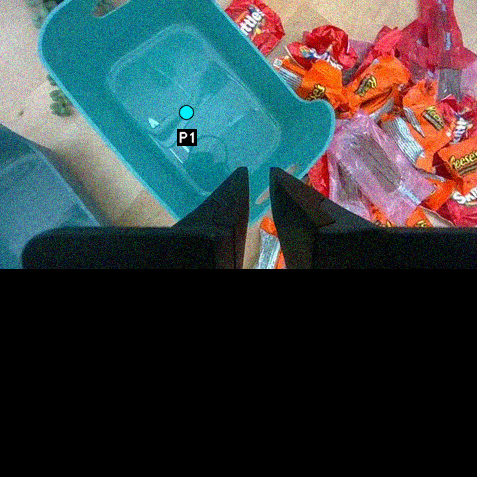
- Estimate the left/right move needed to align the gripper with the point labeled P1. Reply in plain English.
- Should be 2.6 in left.
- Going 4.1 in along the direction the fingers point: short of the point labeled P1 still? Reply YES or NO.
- YES
